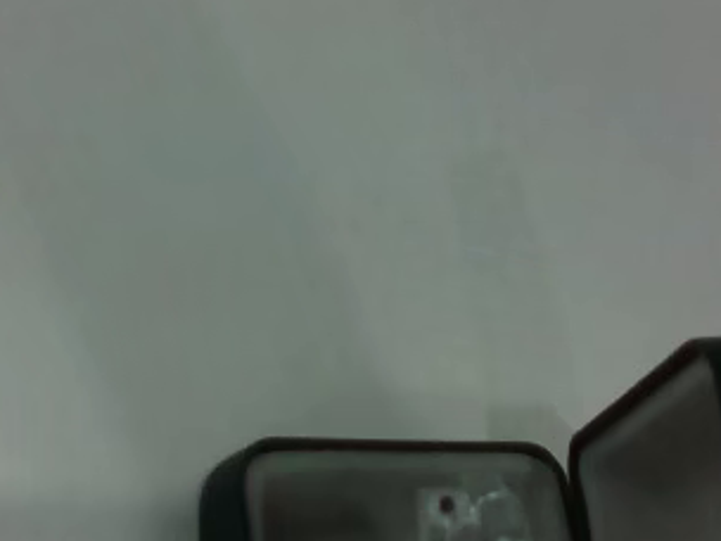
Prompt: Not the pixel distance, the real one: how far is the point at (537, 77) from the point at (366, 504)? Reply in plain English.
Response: It comes to 4.2 inches.

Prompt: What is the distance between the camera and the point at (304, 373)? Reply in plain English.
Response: Approximately 9.5 inches.

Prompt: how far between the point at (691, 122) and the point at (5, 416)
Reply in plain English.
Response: Around 6.6 inches.

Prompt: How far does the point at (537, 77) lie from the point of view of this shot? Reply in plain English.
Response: It's roughly 11.6 inches from the lens.

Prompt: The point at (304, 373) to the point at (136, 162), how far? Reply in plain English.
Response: It's about 1.8 inches.

